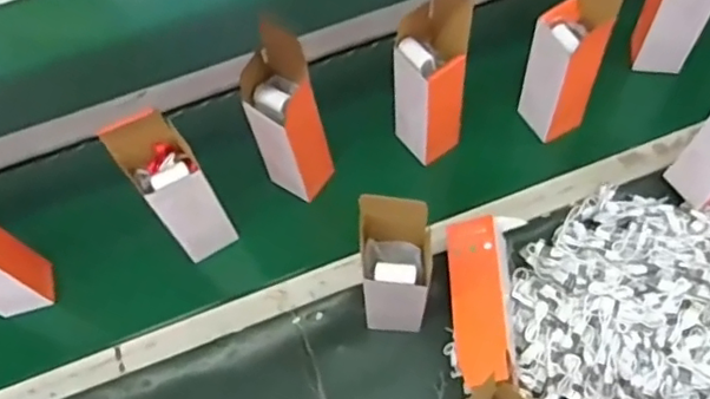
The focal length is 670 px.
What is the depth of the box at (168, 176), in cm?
75.9
